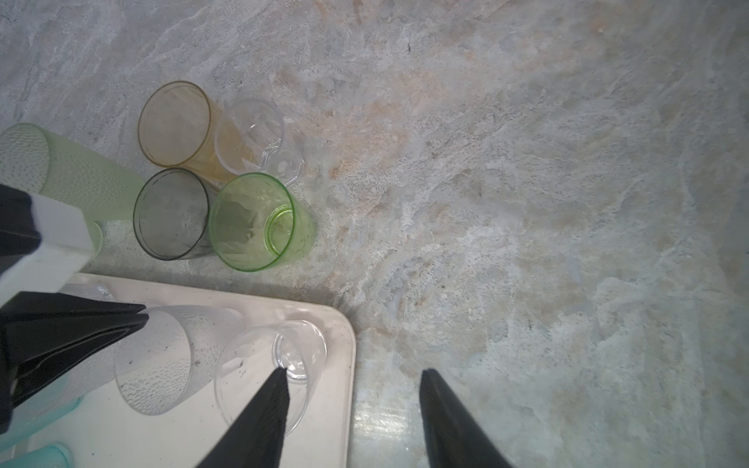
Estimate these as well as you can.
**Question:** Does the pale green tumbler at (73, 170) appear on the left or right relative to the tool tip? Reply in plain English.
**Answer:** Relative to my fingers, the pale green tumbler at (73, 170) is on my left.

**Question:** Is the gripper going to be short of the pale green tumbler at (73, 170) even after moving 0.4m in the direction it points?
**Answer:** No

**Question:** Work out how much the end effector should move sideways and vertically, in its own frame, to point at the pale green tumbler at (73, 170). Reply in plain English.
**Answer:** In the gripper's frame, pointing the fingers straight at the pale green tumbler at (73, 170) calls for a shift of 0.257m to the left and 0.028m up.

